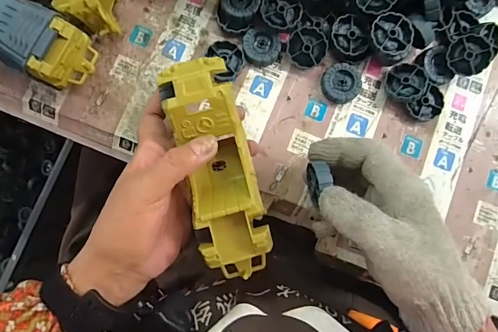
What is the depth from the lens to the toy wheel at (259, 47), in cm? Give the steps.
Edges: (241, 46), (281, 46)
Real size across the view ≈ 4.0 cm
Size in pixels = 281 - 241 = 40 px
Focal length ≈ 360 px
Depth = focal length * real size / size in pixels = 360 * 4.0 / 40 = 36.0 cm
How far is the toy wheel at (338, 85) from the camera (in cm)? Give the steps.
Edges: (341, 62), (341, 104)
Real size across the view ≈ 4.2 cm
Size in pixels = 104 - 62 = 42 px
Depth = focal length * real size / size in pixels = 360 * 4.2 / 42 = 36.0 cm
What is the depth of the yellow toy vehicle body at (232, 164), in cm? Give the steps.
Edges: (188, 60), (245, 278)
Real size across the view ≈ 17.8 cm
Size in pixels = sqrt((245 - 188)^2 + (278 - 60)^2) = 225 px
Depth = focal length * real size / size in pixels = 360 * 17.8 / 225 = 28.5 cm
